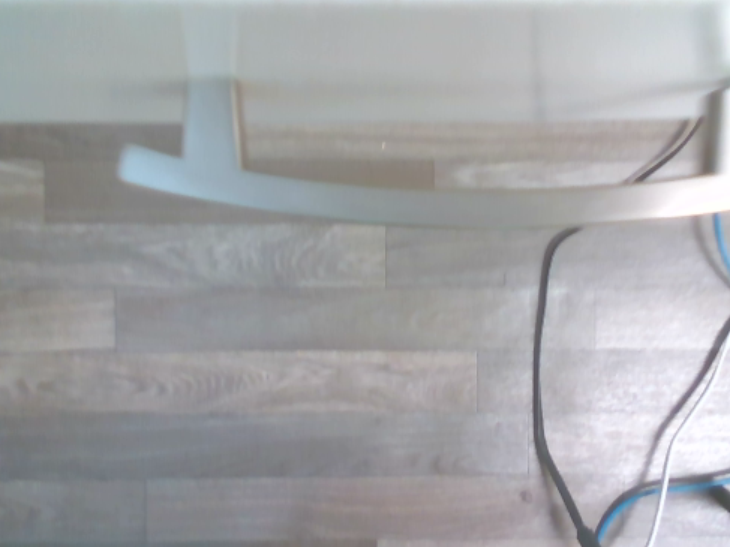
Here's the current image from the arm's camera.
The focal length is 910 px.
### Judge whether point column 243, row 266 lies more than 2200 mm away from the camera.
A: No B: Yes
A

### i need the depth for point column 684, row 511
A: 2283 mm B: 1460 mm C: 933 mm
C

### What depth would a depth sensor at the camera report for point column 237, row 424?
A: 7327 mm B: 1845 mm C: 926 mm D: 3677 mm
C

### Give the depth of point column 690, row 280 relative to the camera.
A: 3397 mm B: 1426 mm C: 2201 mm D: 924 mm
D

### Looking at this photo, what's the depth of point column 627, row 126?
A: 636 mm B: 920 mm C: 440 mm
B

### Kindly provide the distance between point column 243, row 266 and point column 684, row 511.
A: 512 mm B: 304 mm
A

